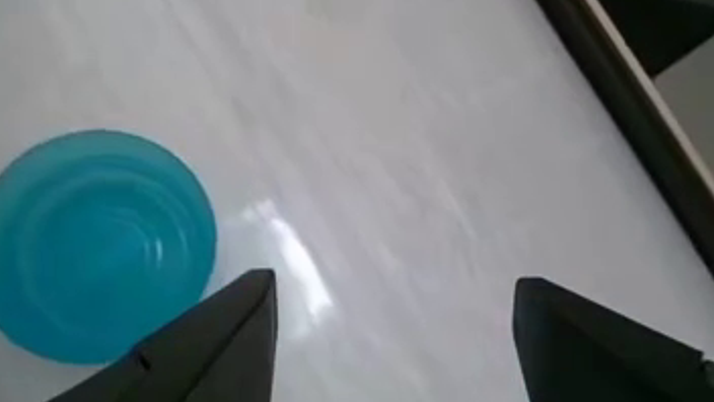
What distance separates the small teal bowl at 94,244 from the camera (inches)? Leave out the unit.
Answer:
14.1
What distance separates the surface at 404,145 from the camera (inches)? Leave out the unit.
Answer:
16.7
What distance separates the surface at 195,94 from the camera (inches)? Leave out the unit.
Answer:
16.0
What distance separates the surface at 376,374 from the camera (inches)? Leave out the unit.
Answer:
14.9
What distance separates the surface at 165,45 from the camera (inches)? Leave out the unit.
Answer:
16.2
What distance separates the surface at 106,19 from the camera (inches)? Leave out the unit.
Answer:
16.1
